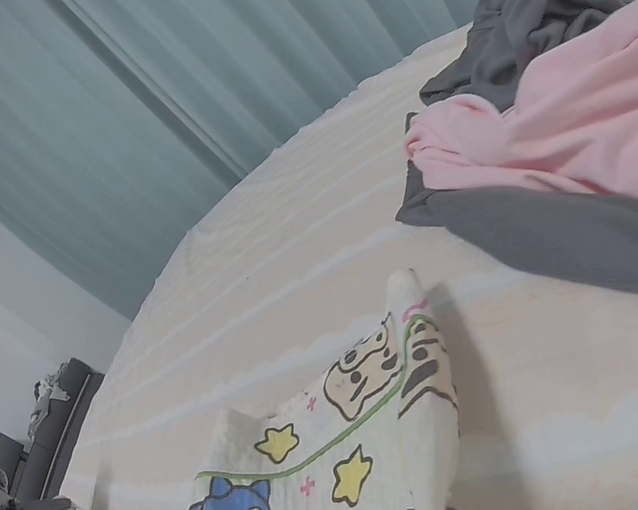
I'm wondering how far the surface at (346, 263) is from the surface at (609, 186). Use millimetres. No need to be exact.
166 mm
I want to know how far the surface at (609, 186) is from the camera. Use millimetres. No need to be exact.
95 mm
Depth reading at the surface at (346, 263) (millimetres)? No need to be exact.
234 mm
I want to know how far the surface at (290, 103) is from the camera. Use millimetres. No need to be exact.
1312 mm
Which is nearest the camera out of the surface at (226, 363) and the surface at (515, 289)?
the surface at (515, 289)
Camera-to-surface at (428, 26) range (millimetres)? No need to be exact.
1042 mm
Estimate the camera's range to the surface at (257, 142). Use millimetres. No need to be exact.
1431 mm
